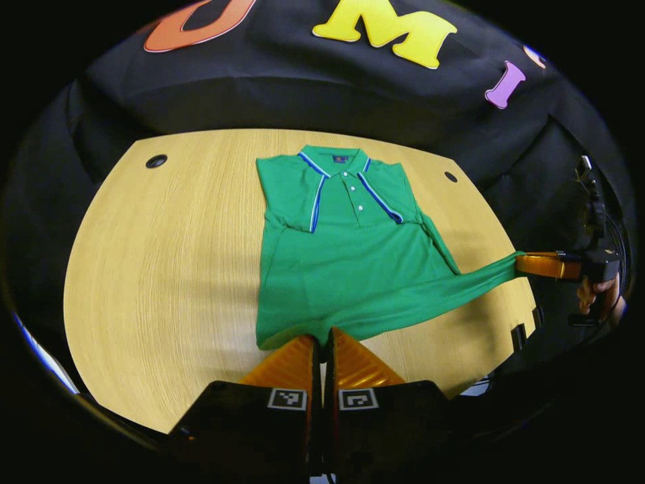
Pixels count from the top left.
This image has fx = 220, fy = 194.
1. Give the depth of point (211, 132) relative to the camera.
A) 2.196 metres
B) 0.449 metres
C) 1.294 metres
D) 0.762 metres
B
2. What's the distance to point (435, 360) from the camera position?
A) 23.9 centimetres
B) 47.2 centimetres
A
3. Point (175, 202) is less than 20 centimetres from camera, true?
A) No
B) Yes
A
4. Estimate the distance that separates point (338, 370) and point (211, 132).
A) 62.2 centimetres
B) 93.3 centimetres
A
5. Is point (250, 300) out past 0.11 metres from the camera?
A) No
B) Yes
B
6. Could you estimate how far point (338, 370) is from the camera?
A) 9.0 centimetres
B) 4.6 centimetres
A
